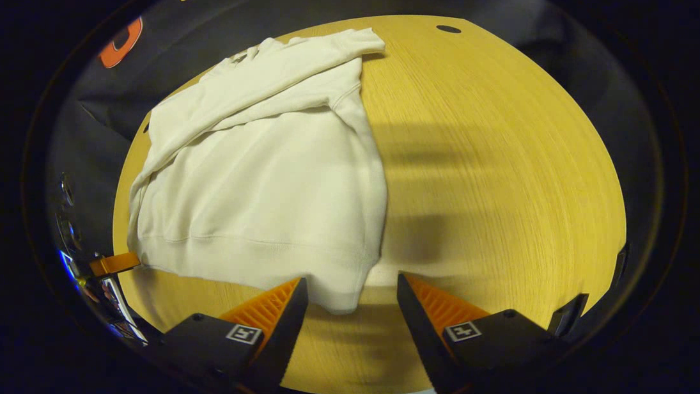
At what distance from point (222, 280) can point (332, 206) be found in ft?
0.440

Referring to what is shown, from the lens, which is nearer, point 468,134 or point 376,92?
point 468,134

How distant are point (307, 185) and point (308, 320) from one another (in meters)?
0.130

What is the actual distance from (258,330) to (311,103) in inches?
8.63

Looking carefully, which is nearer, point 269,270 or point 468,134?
point 269,270

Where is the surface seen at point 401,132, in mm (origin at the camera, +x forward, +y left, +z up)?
(180, -49, 69)

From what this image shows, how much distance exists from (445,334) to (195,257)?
8.64 inches

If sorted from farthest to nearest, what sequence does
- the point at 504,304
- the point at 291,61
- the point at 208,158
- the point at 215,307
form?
the point at 291,61 → the point at 208,158 → the point at 215,307 → the point at 504,304

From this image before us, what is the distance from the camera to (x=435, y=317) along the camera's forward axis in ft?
0.268

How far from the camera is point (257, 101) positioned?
0.211m

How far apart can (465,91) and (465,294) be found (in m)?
0.242

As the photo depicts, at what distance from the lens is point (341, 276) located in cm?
13.9

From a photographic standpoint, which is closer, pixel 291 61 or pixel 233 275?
pixel 233 275

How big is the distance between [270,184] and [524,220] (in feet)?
0.763

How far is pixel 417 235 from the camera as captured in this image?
14.7 cm

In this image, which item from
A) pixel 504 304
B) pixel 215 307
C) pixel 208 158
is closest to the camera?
pixel 504 304

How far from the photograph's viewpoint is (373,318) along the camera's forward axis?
131 mm

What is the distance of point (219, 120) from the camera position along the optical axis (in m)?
0.209

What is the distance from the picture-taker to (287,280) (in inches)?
5.63

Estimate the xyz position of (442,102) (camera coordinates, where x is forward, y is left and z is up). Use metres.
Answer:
(0.185, -0.100, 0.116)

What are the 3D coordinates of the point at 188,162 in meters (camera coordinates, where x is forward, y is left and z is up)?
(0.207, 0.215, 0.051)

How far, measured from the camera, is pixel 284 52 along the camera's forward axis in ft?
0.817

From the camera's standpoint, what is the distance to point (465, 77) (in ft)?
0.641
